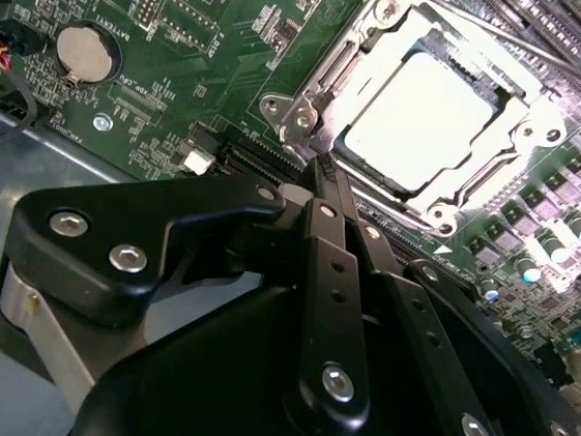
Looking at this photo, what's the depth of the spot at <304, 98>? about 151 mm
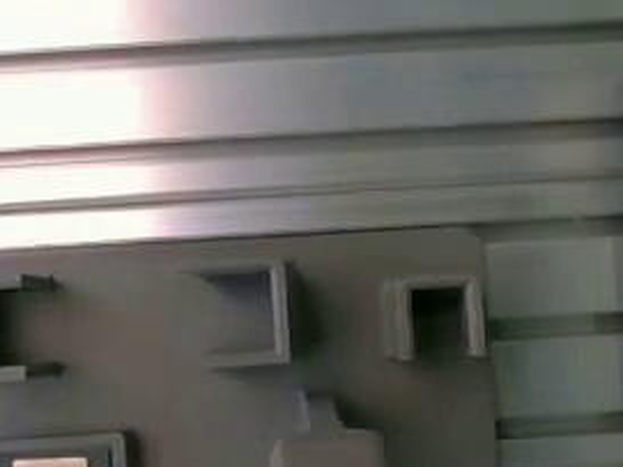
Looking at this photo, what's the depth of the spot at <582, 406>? about 364 mm
